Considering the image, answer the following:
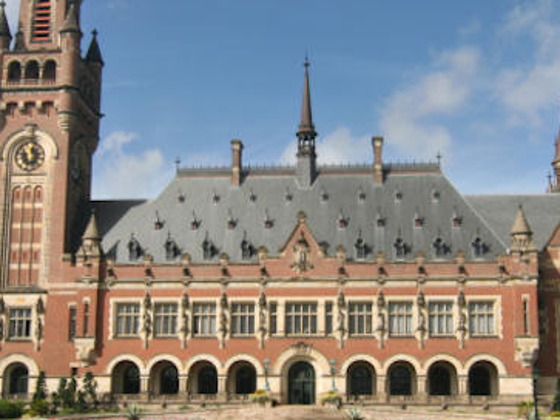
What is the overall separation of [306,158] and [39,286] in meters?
23.9

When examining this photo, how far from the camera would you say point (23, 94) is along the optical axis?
243 ft

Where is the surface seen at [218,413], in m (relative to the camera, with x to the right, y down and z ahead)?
(-3.92, 12.89, 57.85)

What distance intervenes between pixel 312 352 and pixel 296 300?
4.13 m

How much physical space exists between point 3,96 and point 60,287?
659 inches

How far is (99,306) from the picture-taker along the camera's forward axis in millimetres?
70039

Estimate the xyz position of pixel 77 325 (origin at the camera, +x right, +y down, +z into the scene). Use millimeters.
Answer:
(-15318, 8715, 68983)

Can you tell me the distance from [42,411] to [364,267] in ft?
83.4

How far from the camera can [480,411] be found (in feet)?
205

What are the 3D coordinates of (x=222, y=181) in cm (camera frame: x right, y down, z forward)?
(-479, -239, 7636)

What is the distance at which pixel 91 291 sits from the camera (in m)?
69.8

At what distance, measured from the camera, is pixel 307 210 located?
73.3 meters

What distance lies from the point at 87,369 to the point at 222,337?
10506mm

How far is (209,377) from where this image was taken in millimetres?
71004

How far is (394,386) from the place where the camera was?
6901 centimetres

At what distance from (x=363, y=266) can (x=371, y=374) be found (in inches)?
325

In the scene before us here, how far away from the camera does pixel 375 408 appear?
62.0 m

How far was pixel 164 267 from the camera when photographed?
7046 centimetres
